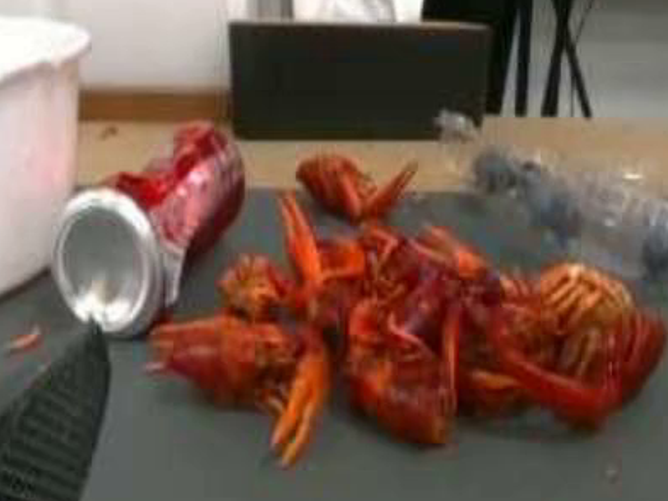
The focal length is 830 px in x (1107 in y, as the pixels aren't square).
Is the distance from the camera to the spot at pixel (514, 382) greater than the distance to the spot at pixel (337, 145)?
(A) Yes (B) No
(B) No

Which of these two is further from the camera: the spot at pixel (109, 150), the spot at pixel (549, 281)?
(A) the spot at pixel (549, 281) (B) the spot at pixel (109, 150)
(B) the spot at pixel (109, 150)

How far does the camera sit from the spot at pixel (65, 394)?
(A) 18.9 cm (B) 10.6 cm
(B) 10.6 cm

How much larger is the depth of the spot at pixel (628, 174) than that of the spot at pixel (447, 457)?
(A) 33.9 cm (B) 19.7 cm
(A) 33.9 cm

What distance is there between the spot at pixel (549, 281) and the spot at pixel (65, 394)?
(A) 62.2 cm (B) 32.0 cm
(B) 32.0 cm

